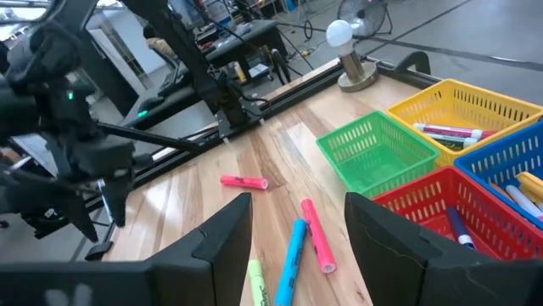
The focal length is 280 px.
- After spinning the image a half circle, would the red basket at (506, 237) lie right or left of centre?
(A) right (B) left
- B
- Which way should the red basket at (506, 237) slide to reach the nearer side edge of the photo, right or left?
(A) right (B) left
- A
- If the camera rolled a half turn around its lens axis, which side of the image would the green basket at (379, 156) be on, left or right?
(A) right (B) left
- B
